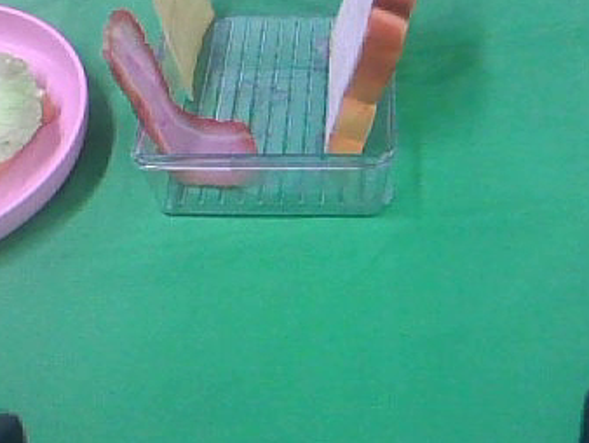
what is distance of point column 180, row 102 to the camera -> roughly 51.7 centimeters
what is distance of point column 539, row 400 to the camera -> roughly 38.3 centimeters
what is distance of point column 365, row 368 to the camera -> roughly 39.9 centimeters
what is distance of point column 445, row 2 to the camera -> roughly 57.4 centimeters
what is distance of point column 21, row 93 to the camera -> roughly 49.5 centimeters
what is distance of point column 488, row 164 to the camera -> roughly 47.8 centimeters
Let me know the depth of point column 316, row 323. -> roughly 41.7 centimeters
